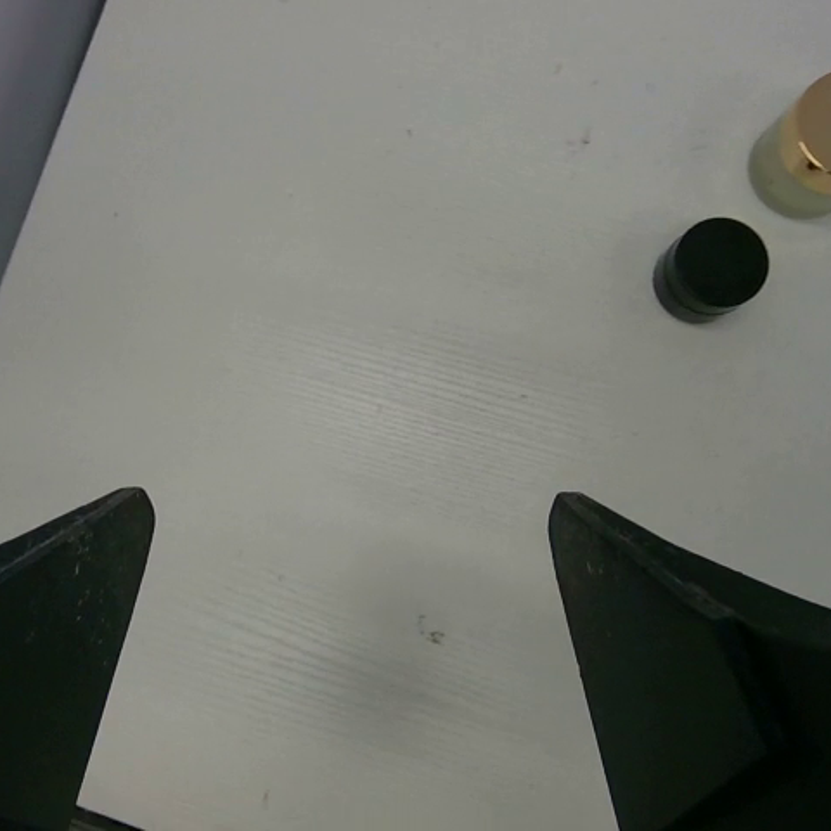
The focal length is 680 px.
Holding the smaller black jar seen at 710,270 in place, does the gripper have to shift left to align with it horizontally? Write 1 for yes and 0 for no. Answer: 0
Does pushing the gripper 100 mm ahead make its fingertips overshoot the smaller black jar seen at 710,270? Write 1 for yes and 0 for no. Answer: 0
